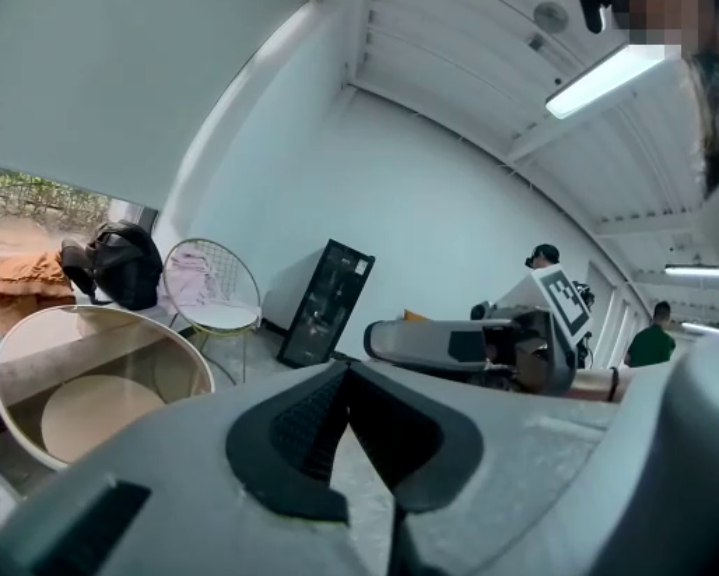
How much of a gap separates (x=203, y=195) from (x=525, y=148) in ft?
9.323

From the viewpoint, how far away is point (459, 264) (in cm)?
217.2

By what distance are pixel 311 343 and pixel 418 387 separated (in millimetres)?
1726

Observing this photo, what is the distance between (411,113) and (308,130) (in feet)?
4.068

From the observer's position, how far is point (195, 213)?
0.829 metres

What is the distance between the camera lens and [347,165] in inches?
73.86

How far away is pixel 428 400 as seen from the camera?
0.241ft

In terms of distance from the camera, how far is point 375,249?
6.663 feet

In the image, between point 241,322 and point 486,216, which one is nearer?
point 241,322

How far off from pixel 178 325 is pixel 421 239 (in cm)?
214.6

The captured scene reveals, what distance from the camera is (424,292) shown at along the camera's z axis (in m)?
2.157

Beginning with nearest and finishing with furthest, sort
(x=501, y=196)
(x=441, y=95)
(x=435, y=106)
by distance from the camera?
(x=441, y=95) → (x=435, y=106) → (x=501, y=196)

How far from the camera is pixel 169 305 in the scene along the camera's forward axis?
69.0 centimetres

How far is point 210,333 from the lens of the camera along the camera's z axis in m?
0.764

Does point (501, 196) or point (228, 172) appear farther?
point (501, 196)

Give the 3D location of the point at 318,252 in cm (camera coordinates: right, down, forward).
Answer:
(-39.2, -33.7, 196.0)

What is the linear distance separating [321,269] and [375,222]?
0.771 m

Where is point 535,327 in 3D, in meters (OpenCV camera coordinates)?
(0.130, 0.033, 0.134)

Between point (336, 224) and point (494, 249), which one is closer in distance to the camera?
point (336, 224)

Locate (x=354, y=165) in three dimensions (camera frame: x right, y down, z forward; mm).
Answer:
(-38, -1215, 1885)

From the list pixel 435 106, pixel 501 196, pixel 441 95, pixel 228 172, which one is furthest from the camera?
pixel 501 196

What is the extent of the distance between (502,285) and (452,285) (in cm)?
70.7

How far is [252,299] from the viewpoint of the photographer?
3.890 feet
